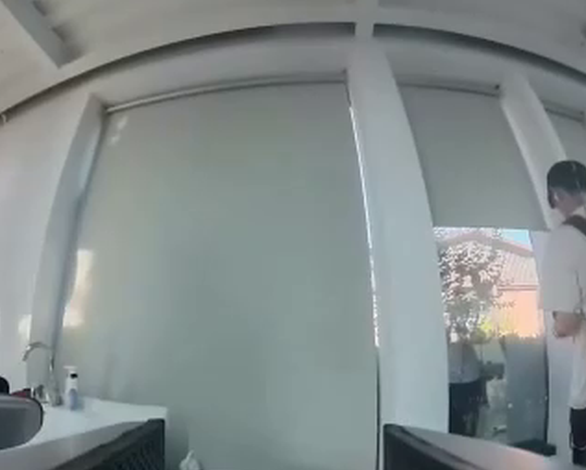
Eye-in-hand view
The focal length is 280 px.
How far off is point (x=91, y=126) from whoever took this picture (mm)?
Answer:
1531
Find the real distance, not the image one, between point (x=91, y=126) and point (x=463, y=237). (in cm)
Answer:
220.6
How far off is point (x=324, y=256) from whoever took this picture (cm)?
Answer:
120.5
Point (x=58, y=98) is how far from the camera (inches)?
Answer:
61.6
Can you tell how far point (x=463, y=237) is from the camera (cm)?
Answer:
126.5
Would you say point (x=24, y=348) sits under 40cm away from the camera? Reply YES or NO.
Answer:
NO
